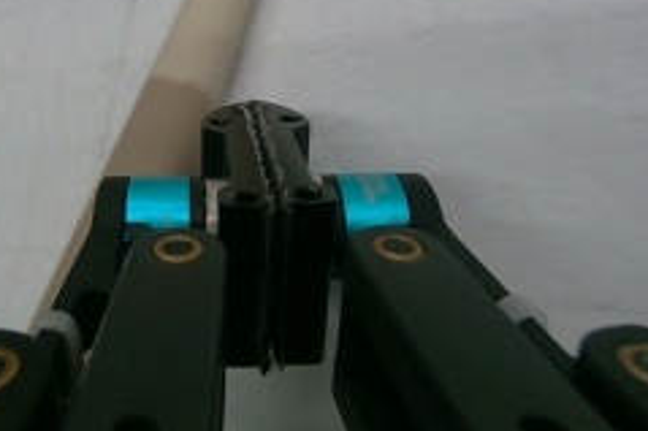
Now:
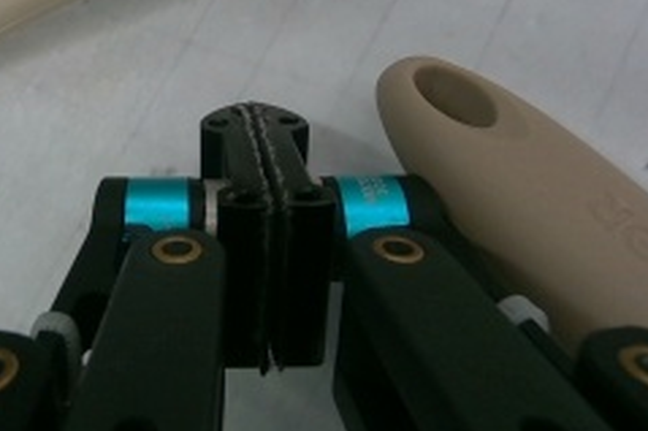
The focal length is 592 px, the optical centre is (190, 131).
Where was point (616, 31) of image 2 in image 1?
out of view
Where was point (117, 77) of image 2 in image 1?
out of view
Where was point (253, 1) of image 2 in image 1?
out of view
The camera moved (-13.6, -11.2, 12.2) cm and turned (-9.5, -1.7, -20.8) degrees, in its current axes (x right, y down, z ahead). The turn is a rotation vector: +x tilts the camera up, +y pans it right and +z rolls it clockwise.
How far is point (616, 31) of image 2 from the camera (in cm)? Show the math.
Match in image 1: out of view, so can't triangulate
Estimated depth ≈ 9.4 cm
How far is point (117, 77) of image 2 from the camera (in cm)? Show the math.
Match in image 1: out of view, so can't triangulate
Estimated depth ≈ 13.8 cm
